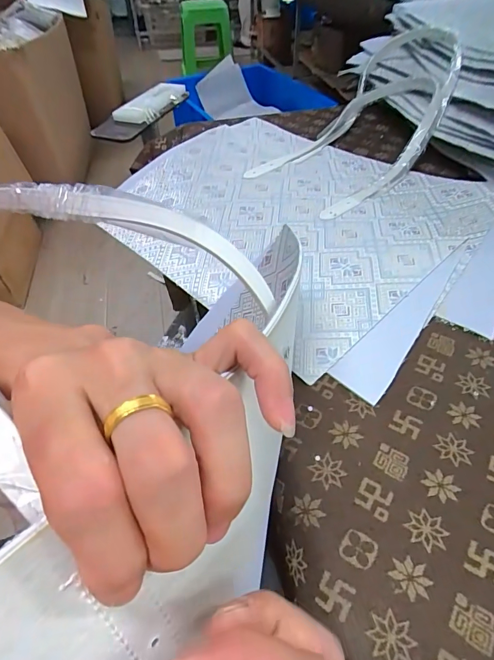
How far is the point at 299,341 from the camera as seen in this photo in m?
0.338

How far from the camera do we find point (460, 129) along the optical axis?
512mm

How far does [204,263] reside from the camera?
1.373 ft

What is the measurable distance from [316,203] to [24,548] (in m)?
0.465

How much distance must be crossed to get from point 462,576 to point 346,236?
32.8cm

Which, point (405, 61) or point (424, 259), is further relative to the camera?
point (405, 61)

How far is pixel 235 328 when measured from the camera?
0.154 meters

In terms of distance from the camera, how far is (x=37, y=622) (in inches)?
4.34

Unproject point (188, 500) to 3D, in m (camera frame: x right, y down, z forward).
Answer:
(-0.016, 0.048, 0.109)

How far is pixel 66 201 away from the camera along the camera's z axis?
0.246m

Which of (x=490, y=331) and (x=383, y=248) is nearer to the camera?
(x=490, y=331)

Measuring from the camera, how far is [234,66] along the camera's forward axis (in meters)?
1.977

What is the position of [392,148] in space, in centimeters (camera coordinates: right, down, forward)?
(22.7, -28.2, 60.2)

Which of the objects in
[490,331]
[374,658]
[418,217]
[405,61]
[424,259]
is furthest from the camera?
[405,61]

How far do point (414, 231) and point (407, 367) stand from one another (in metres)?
0.192

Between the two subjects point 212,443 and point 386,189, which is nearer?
point 212,443

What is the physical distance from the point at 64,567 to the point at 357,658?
0.580 ft

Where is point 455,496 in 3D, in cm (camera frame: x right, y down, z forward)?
(13.9, 11.1, 25.8)

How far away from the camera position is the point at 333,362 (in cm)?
32.9

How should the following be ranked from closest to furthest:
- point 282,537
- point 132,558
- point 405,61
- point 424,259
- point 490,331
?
point 132,558, point 282,537, point 490,331, point 424,259, point 405,61

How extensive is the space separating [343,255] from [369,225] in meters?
0.074

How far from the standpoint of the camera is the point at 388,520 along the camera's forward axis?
0.250 m

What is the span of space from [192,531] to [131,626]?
50mm
